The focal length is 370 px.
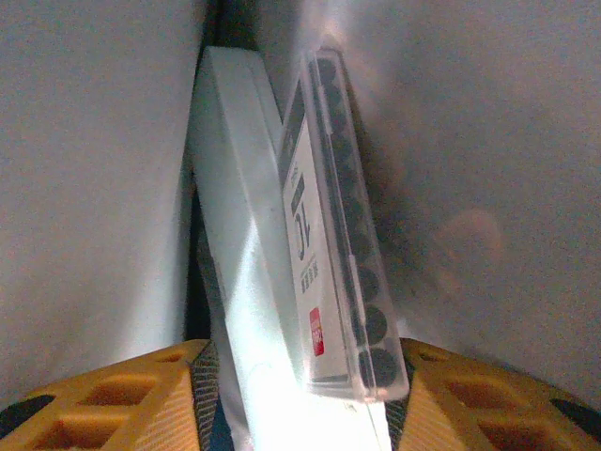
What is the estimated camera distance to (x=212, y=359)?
91mm

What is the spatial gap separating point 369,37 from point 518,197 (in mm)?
50

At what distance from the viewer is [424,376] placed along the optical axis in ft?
0.23

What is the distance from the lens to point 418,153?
0.262 ft

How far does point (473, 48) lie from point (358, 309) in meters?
0.05

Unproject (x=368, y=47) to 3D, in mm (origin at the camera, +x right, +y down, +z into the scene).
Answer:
(16, -42, 86)

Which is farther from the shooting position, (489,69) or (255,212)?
(255,212)

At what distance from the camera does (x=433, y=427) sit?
63mm

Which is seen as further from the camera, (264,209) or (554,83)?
(264,209)

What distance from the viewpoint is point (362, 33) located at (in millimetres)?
87

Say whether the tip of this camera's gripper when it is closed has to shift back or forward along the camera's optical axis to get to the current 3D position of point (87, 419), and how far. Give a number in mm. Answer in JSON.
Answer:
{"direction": "back", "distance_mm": 35}

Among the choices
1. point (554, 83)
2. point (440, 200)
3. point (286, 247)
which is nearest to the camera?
point (554, 83)

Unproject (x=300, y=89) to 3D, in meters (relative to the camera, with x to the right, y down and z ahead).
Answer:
(0.000, -0.032, 0.087)

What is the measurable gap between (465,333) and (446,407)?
0.02 meters

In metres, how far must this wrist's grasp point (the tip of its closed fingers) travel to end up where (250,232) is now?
0.04

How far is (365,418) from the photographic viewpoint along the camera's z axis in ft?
0.32

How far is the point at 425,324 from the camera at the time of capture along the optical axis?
88 mm

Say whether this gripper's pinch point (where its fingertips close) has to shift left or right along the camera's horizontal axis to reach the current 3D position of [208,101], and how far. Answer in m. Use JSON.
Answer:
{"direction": "left", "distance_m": 0.032}

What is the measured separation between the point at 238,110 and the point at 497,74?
0.257ft

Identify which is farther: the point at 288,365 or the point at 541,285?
the point at 288,365

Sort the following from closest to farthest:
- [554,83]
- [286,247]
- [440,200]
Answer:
[554,83] → [440,200] → [286,247]

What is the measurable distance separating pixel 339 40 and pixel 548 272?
2.84 inches

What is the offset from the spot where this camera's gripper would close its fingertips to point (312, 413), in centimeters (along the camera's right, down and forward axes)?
(0.2, 1.5, 0.4)

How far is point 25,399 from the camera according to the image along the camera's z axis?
63mm

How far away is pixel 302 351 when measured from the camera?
9.7 centimetres

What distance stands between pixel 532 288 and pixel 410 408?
1.32 inches

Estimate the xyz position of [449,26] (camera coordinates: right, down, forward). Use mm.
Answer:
(27, -37, 67)
